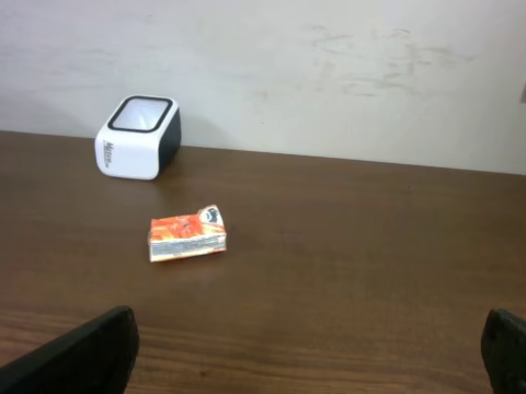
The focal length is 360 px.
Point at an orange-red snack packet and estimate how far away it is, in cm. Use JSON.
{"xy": [187, 235], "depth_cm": 35.5}
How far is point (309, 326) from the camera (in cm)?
30.5
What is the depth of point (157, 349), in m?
0.275
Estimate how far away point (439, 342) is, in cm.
30.2
